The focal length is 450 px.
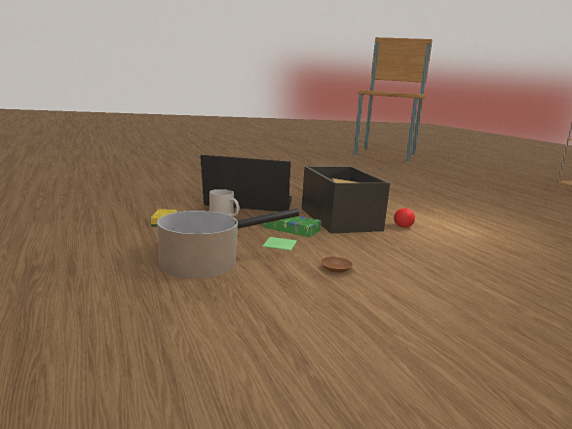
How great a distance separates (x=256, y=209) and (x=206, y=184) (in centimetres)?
20.9

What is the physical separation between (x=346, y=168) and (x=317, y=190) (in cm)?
23.0

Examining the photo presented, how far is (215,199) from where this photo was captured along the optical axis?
1.511 meters

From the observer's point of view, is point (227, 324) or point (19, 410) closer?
point (19, 410)

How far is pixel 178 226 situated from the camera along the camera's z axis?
48.17 inches

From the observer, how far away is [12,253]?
3.828ft

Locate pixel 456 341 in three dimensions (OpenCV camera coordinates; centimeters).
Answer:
(33.7, 25.1, 87.6)

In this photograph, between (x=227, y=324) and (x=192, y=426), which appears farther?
(x=227, y=324)

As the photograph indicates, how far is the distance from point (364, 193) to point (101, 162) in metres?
1.568

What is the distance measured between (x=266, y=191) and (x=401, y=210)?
494 millimetres

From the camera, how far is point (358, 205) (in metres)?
1.482

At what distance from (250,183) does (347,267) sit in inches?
23.63

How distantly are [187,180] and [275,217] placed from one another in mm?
1032

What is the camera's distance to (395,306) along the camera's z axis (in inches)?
39.59

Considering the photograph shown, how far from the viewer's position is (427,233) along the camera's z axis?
60.91 inches

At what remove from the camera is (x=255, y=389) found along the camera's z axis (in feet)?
2.320

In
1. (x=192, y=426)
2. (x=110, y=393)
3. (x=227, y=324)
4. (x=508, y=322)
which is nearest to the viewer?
(x=192, y=426)

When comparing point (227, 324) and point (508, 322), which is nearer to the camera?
point (227, 324)

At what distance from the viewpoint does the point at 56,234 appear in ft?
4.338

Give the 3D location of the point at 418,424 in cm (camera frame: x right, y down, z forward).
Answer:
(19.4, 30.8, 65.1)

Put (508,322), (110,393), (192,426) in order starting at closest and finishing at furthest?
(192,426) → (110,393) → (508,322)

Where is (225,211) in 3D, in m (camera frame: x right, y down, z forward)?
(-0.205, -0.012, 1.525)

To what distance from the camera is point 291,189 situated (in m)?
2.069
